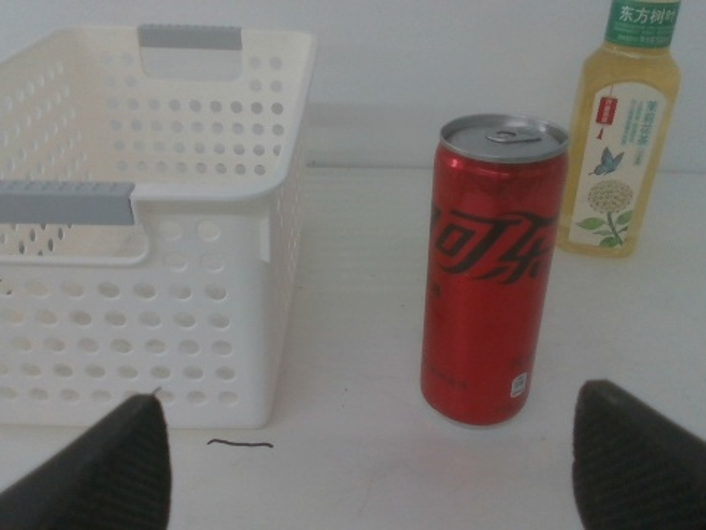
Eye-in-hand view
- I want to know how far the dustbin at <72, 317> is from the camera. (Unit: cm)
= 28.4
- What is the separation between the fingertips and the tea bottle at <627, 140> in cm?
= 37.4
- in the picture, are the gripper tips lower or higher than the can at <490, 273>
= Lower
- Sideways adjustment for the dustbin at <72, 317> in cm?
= left 12.1
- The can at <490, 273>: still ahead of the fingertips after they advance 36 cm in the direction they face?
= No
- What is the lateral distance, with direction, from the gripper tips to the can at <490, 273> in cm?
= right 5.7
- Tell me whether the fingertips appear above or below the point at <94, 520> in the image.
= Above
